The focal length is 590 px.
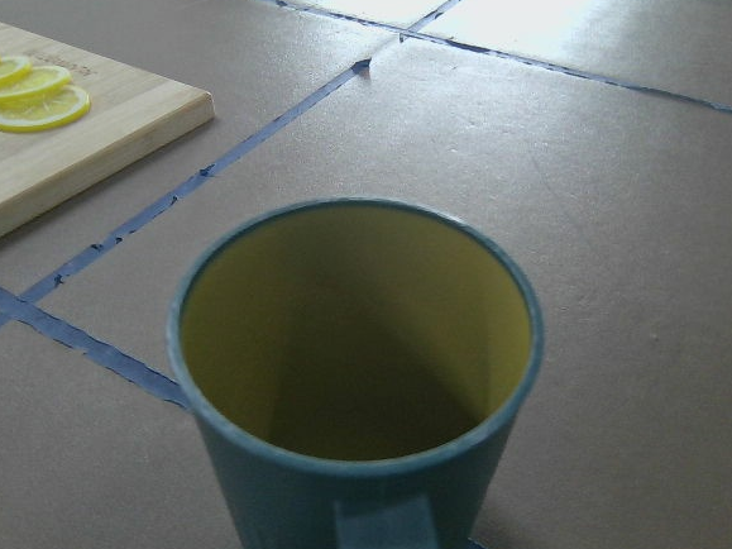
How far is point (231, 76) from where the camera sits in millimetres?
442

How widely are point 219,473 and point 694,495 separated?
6.63 inches

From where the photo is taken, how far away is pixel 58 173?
31.4 centimetres

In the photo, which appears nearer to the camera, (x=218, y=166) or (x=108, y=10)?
(x=218, y=166)

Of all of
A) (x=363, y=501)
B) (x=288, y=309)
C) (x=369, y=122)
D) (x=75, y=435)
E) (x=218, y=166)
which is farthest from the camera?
(x=369, y=122)

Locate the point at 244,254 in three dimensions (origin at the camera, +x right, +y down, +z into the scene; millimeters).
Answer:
(-30, -5, 145)

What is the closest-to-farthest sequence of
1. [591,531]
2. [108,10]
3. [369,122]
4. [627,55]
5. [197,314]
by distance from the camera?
[197,314], [591,531], [369,122], [627,55], [108,10]

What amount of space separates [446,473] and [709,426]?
0.553ft

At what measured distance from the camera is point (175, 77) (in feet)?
1.43

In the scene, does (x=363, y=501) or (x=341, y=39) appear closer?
(x=363, y=501)

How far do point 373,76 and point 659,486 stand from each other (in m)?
0.35

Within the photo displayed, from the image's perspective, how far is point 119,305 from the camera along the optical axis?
26.4 centimetres

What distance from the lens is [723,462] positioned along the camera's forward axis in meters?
0.21

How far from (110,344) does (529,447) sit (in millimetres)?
174

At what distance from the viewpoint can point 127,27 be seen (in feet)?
1.66

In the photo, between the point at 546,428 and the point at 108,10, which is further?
the point at 108,10

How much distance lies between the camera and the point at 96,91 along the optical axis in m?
0.39

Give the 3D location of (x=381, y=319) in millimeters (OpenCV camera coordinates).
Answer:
(4, 13, 170)

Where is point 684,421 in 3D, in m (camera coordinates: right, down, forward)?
(0.124, 0.057, 0.224)

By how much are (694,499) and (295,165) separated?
263 millimetres

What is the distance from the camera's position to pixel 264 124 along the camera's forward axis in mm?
391

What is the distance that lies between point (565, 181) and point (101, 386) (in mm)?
271

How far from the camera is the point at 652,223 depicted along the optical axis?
320 mm
